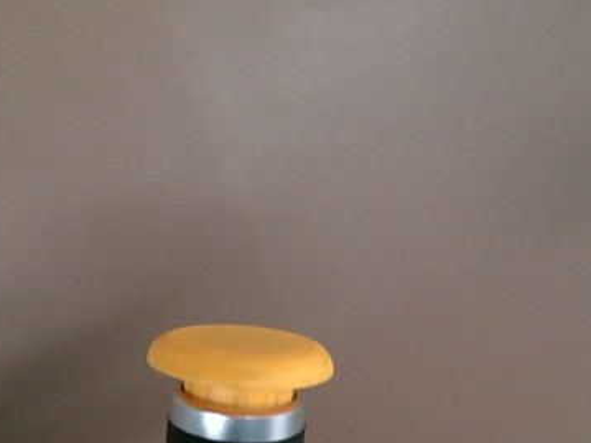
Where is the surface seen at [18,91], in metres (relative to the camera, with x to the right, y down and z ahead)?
(-0.169, -0.079, 0.390)

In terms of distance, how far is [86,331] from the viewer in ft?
1.346

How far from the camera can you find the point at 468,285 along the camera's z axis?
0.438 metres

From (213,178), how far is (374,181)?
105 millimetres

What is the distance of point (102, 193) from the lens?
40.3 cm

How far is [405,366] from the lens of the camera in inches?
17.30

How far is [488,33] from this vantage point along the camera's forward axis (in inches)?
16.57

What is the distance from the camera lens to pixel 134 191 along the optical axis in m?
0.405

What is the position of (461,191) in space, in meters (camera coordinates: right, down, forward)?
(0.109, -0.018, 0.430)

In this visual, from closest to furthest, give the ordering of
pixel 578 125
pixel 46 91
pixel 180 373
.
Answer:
pixel 180 373, pixel 46 91, pixel 578 125

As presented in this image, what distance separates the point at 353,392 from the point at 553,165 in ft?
0.668

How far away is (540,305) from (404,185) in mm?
131

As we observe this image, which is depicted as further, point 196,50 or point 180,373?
point 196,50

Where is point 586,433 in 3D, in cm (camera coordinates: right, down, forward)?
(21.5, 15.7, 46.2)

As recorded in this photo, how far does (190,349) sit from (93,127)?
29.7cm

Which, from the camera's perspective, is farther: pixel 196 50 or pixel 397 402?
pixel 397 402

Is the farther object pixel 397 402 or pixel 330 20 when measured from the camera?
pixel 397 402

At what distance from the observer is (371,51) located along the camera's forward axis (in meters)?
0.413

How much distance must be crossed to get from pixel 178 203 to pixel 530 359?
0.269m

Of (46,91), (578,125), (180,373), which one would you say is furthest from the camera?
(578,125)

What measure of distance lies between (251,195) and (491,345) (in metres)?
0.198

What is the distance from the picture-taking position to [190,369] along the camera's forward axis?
12.8 centimetres

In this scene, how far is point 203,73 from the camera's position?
0.402 metres
